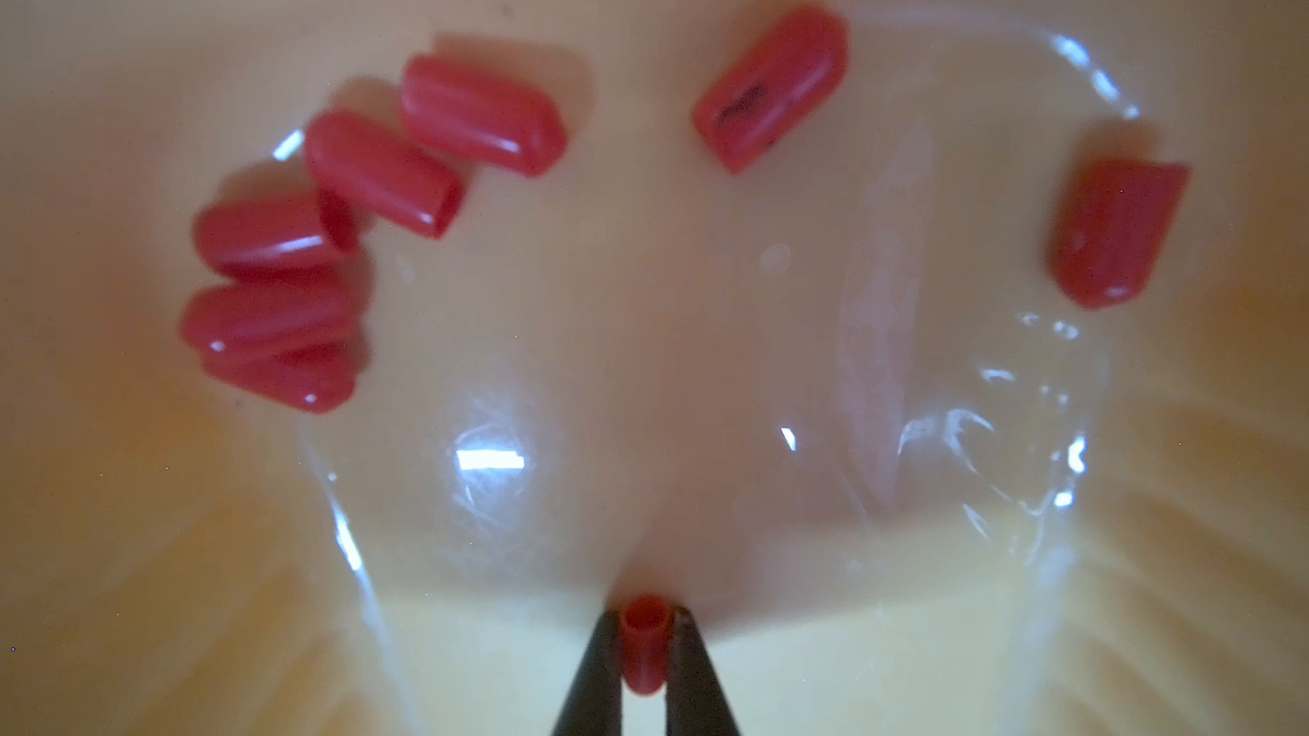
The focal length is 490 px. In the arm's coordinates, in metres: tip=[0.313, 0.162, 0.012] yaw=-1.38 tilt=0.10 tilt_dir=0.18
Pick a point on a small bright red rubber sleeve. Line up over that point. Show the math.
Small bright red rubber sleeve: at (784, 77)
Going straight down, the gripper lands at: (642, 642)
Gap right in the picture: about 0.016 m
Gap up in the picture: about 0.090 m
Picture right, in the arm's axes = (cos(yaw), sin(yaw)) = (cos(-1.38), sin(-1.38)) = (0.190, -0.982)
Picture up, in the arm's axes = (-sin(yaw), cos(yaw)) = (0.982, 0.190)
Move = gap right * picture right + gap up * picture up = 0.016 * (0.190, -0.982) + 0.090 * (0.982, 0.190) = (0.091, 0.001) m
Goal = tip + move = (0.313, 0.162) + (0.091, 0.001) = (0.404, 0.163) m
Length of the move = sqrt(0.091^2 + 0.001^2) = 0.091 m
Lined up before moving (within 0.02 m)? 0.091 >= 0.02, so no
